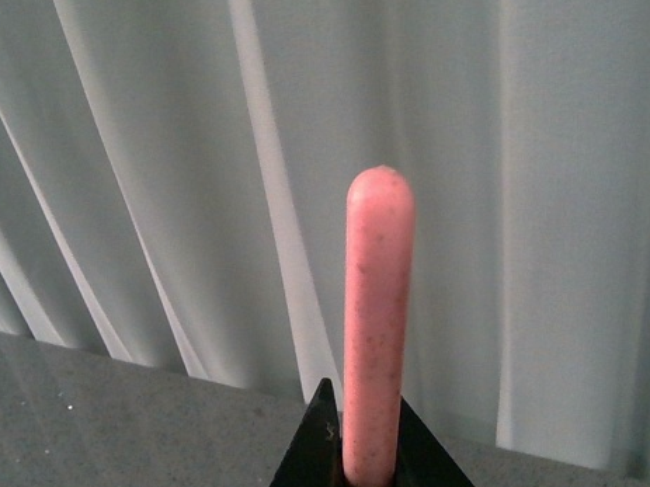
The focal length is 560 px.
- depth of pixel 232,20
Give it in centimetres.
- approx. 39.4 cm
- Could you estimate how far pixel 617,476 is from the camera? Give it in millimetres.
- approx. 438 mm
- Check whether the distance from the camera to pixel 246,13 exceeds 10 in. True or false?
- true
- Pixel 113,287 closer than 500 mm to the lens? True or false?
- false
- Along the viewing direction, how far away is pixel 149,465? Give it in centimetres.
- approx. 52.0 cm
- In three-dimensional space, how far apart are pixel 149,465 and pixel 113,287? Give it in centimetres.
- approx. 20.5 cm
